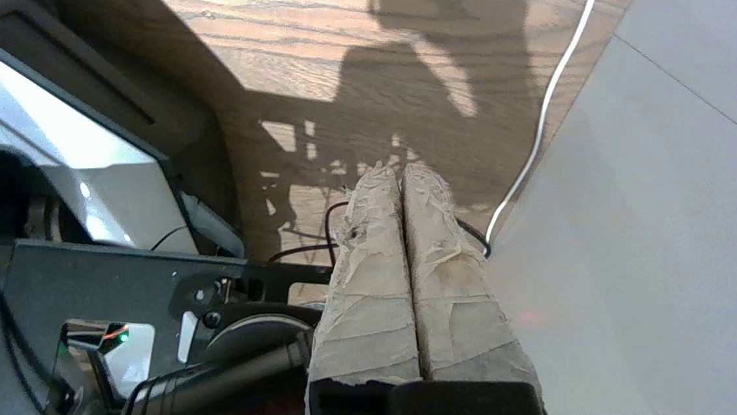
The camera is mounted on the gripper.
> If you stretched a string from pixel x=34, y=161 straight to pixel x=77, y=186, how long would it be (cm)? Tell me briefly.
That's roughly 4 centimetres.
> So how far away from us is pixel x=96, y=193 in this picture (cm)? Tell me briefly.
35 centimetres.
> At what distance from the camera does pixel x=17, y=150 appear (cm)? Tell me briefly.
Pixel x=17, y=150 sits about 33 centimetres away.
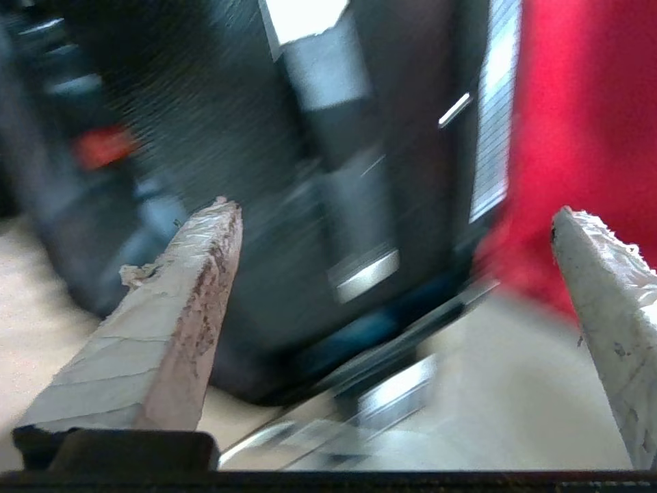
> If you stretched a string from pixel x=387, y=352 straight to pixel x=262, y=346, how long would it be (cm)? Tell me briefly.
That's roughly 9 centimetres.
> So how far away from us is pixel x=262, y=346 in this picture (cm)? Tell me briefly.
27 centimetres.
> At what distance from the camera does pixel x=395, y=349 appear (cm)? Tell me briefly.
Pixel x=395, y=349 sits about 31 centimetres away.
